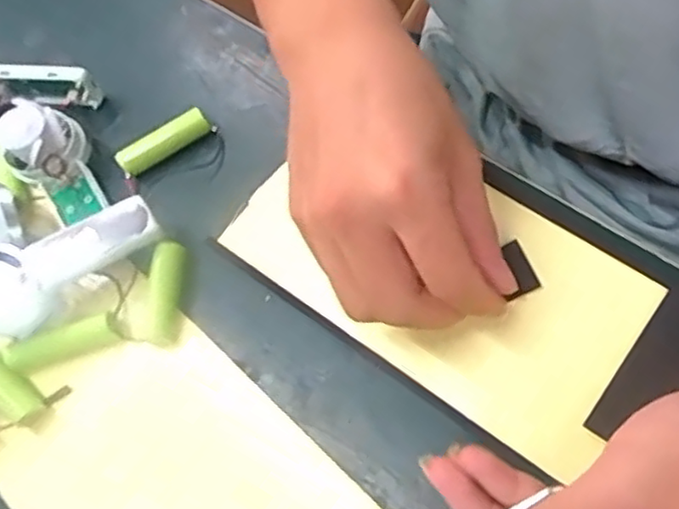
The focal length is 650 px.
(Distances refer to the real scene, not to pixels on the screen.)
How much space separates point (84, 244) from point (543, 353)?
0.22m

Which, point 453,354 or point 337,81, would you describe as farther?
point 453,354

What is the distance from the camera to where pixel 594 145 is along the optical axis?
0.34m

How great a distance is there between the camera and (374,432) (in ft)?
0.96

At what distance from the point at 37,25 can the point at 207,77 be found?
0.13 m

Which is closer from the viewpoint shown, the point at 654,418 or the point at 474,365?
the point at 654,418

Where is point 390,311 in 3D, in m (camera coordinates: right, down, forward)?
(0.022, 0.023, 0.267)

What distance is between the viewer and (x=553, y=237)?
303 millimetres

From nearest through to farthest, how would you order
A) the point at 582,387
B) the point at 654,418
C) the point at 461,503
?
the point at 654,418, the point at 461,503, the point at 582,387

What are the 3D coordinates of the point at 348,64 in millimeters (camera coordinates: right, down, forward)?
(5, -75, 264)

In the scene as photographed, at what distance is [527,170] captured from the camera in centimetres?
41.9

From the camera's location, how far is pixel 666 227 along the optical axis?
0.38 meters

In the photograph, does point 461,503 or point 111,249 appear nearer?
point 461,503

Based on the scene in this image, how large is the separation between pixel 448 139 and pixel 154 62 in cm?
22.4

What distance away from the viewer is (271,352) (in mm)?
322

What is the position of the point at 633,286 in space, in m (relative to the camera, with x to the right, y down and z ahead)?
(0.138, 0.015, 0.286)

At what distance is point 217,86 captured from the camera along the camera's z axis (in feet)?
1.31

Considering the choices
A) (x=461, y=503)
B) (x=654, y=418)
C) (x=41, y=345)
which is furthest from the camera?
(x=41, y=345)

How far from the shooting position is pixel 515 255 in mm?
301

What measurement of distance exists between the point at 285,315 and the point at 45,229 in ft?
0.50

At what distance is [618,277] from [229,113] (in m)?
0.23

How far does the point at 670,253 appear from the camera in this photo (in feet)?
1.29

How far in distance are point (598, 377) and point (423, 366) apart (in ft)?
0.27
